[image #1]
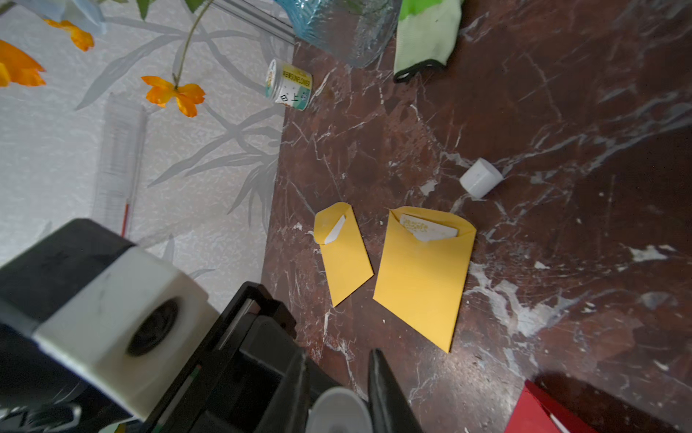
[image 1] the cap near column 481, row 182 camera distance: 21 cm.
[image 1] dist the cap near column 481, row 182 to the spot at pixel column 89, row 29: 33 cm.
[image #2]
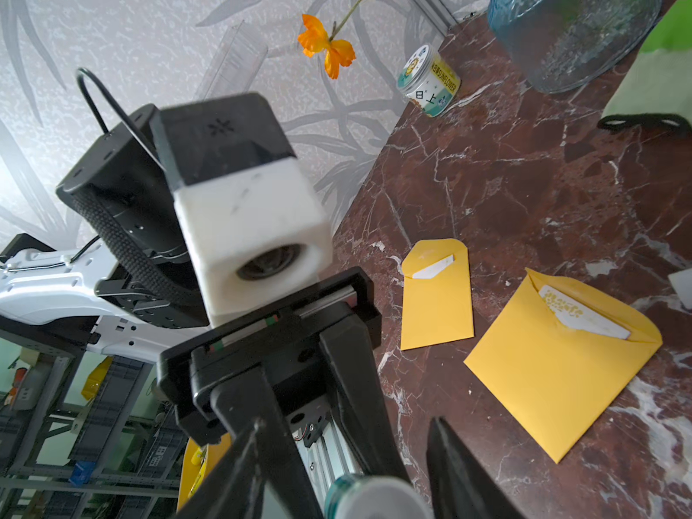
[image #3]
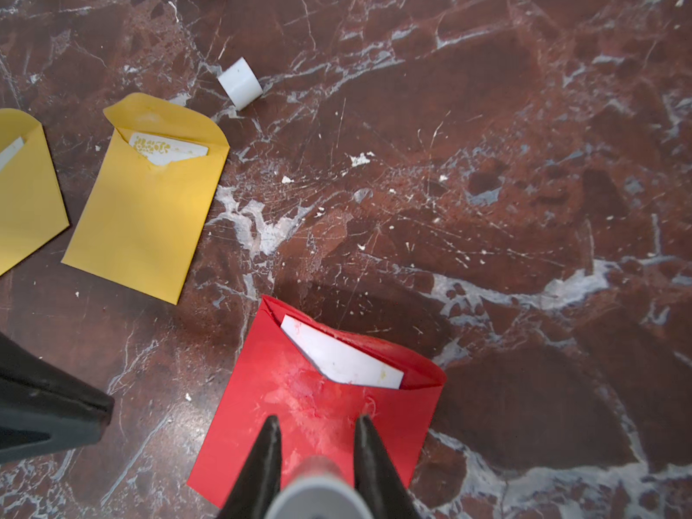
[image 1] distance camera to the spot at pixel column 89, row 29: 19 cm.
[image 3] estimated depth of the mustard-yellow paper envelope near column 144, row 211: 20 cm.
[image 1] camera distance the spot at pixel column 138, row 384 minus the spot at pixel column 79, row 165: -47 cm.
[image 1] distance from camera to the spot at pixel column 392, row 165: 32 cm.
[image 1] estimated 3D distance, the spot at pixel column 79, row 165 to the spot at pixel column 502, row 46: 82 cm.
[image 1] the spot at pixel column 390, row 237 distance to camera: 31 cm.
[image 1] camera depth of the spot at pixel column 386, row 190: 33 cm.
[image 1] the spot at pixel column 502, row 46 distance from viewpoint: 22 cm.
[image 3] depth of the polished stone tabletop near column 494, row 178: 18 cm.
